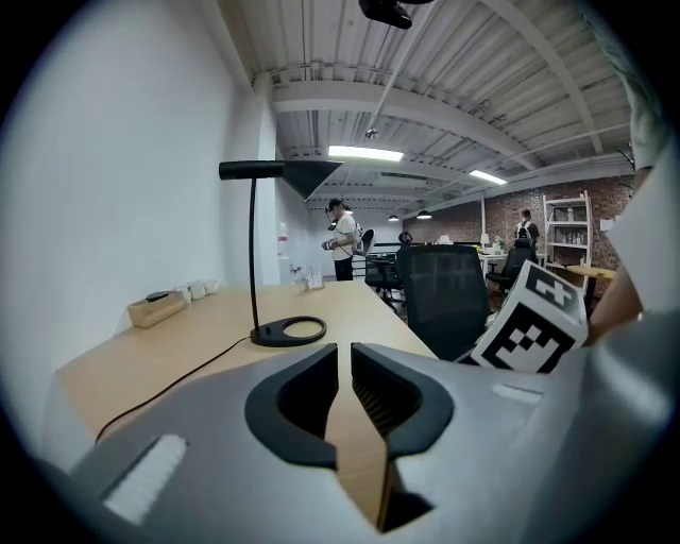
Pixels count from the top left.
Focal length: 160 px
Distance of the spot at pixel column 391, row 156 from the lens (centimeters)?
218.6
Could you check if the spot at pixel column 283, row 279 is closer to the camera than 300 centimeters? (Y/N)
Y
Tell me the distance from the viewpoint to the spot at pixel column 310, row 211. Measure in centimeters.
480.1
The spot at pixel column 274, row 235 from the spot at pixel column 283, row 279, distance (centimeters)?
61.1
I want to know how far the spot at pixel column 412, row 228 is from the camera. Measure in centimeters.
494.4
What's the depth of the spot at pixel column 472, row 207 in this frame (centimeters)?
415.0
